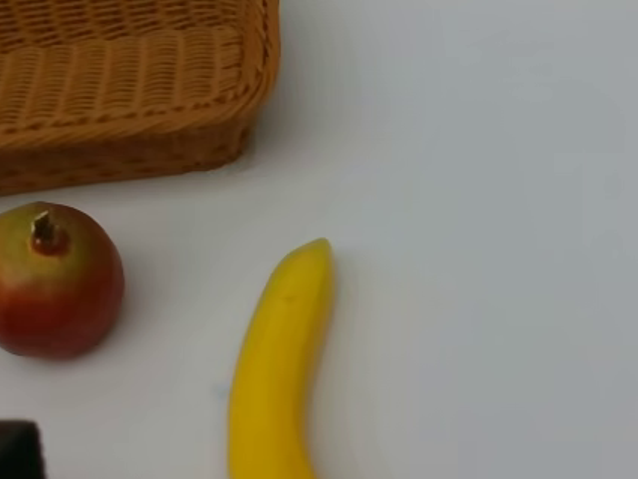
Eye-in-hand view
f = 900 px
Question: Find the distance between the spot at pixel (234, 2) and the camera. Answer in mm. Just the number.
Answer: 622

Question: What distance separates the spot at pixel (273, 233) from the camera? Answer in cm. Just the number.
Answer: 50.0

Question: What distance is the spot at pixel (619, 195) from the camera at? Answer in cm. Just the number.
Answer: 48.1

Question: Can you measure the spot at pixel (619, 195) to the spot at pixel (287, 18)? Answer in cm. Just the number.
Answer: 27.3

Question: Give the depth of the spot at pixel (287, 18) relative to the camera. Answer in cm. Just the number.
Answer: 63.5

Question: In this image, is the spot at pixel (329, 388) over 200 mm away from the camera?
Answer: Yes.

